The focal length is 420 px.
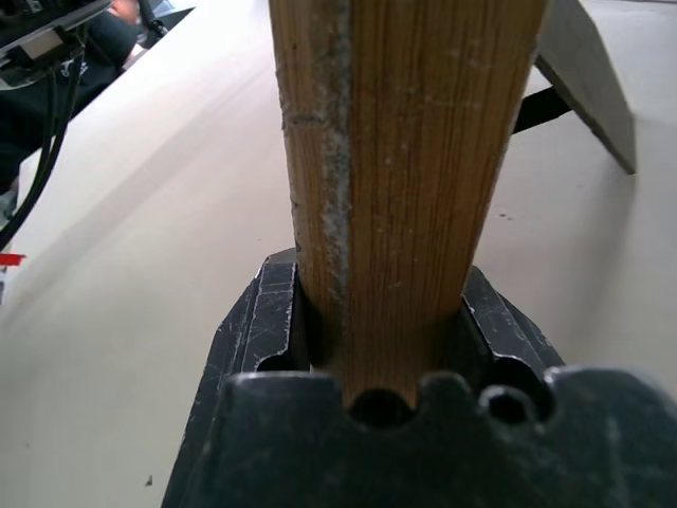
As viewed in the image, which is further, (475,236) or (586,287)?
(586,287)

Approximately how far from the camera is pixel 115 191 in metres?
0.336

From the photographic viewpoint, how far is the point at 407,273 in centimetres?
6.5

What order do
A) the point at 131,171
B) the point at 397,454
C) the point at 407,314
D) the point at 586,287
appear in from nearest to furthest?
the point at 397,454
the point at 407,314
the point at 586,287
the point at 131,171

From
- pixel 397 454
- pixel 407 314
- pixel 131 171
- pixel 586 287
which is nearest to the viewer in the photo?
pixel 397 454

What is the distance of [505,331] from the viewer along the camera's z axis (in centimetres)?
6.7

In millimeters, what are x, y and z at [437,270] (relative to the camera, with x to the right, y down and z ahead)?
(16, 3, 65)

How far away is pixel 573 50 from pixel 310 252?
3.88 inches

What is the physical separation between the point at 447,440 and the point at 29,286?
1.133ft

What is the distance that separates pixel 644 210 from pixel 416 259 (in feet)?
0.346

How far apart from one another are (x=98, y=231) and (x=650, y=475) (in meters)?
0.335

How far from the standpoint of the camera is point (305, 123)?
0.061m

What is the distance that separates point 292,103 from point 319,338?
0.135ft

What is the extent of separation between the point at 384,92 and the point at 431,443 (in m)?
0.046

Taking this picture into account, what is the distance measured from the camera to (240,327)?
0.070m

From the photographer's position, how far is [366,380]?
0.082 meters

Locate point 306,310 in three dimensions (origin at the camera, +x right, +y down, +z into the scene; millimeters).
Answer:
(-5, 10, 77)

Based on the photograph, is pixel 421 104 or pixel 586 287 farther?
pixel 586 287

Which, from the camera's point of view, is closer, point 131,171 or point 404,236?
point 404,236

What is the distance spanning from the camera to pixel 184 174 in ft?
0.983

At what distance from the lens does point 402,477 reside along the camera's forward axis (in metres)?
0.048

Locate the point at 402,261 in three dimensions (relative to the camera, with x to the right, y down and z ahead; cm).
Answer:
(1.0, 0.1, 6.3)

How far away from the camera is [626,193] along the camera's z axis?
132 mm
